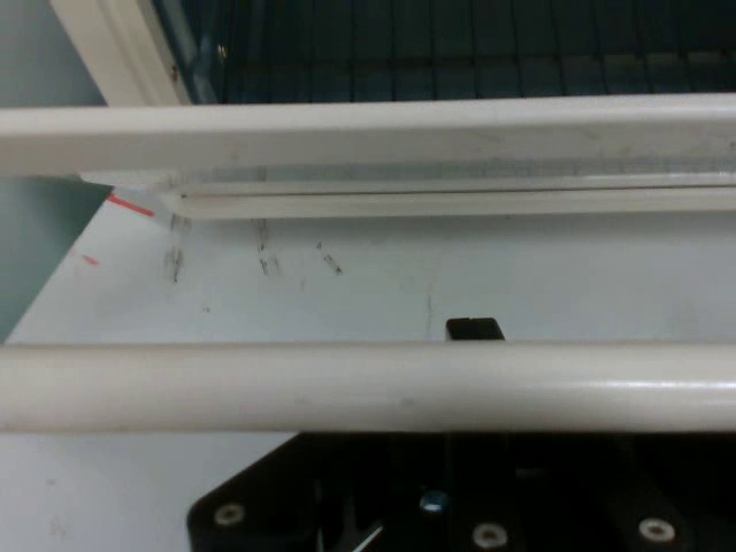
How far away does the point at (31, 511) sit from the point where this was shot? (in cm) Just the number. 34.9
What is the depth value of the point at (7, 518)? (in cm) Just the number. 34.8
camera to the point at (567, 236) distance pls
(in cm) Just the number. 40.5
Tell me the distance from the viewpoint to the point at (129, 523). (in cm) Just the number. 34.4
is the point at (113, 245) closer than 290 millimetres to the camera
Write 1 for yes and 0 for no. 0
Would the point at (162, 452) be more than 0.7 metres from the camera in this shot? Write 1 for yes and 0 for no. 0
